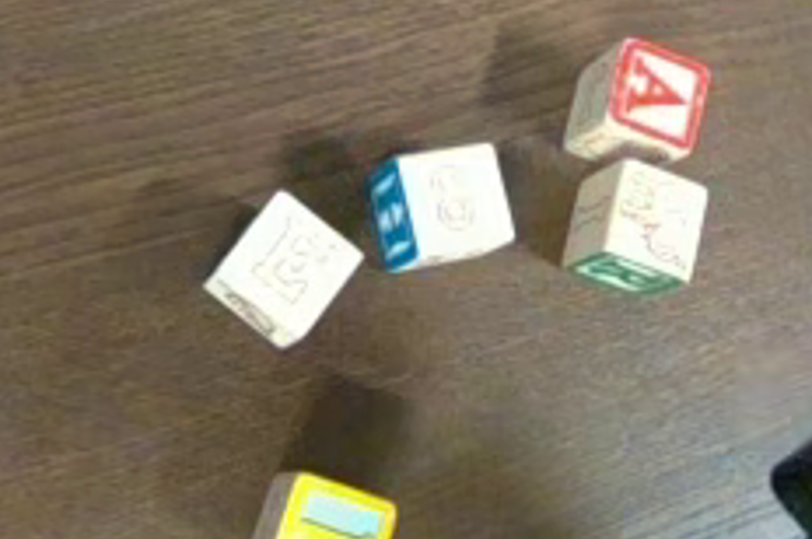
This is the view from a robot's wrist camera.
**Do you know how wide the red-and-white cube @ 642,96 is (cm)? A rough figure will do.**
About 4 centimetres

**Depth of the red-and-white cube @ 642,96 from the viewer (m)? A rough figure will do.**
About 0.35 metres

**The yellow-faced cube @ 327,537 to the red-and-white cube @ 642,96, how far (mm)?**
About 166 millimetres

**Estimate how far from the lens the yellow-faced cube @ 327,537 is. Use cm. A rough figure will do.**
About 31 centimetres

